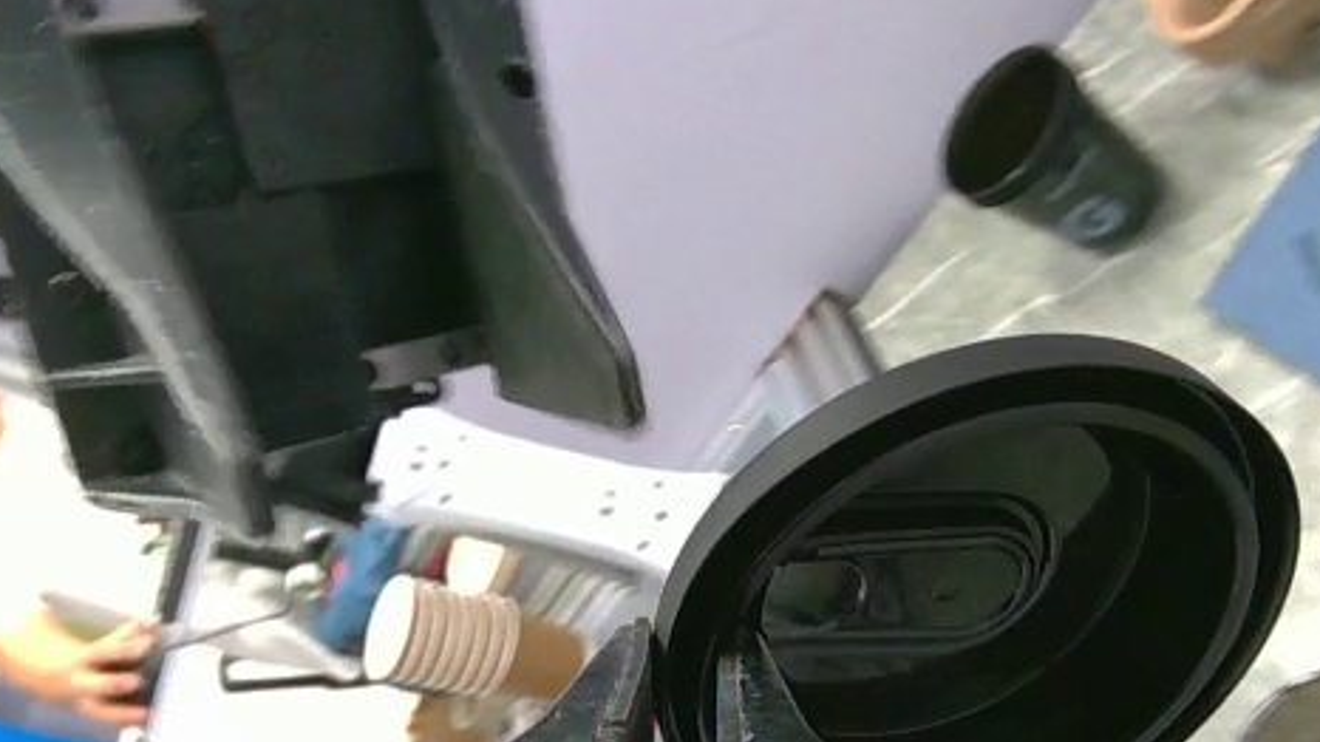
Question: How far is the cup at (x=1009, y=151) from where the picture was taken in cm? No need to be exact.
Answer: ~64 cm

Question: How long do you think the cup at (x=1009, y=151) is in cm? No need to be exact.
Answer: ~12 cm

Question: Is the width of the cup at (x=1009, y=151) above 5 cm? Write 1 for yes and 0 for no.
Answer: 1

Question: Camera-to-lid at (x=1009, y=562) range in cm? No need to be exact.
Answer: ~16 cm

